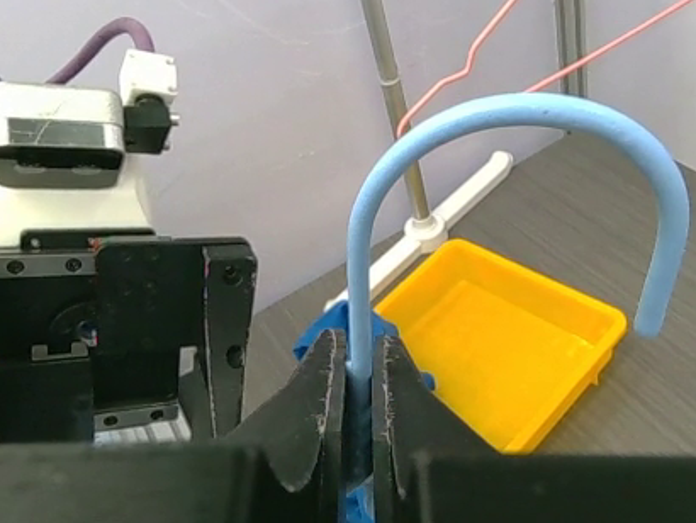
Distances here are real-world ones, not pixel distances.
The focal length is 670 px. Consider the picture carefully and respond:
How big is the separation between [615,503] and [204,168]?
0.798 meters

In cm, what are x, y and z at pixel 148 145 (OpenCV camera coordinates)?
(-7.2, -4.2, 24.5)

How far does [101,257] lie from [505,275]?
0.598 metres

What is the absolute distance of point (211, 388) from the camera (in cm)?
26.8

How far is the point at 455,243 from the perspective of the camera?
824 mm

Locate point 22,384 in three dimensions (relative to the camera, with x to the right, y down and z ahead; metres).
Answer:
(-0.127, 0.048, 0.264)

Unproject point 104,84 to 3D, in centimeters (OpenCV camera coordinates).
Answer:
(-25.0, -18.3, 69.4)

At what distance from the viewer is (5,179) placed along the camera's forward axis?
0.798 feet

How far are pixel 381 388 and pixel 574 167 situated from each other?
934 millimetres

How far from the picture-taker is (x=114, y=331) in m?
0.271

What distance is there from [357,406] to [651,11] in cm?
87.2

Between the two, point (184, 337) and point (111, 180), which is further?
point (184, 337)

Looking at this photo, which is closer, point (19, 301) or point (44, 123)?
point (44, 123)

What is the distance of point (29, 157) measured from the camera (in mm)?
229

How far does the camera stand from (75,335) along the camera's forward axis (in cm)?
27.4

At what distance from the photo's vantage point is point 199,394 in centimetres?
28.4

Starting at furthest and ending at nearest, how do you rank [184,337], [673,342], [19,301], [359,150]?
[359,150] > [673,342] > [184,337] > [19,301]

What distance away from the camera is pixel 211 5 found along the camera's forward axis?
0.706 meters

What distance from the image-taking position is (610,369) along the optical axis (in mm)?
707

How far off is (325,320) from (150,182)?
0.861 ft

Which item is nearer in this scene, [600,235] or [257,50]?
[257,50]

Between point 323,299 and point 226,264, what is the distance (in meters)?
0.639

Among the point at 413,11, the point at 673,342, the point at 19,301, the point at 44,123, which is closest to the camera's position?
the point at 44,123
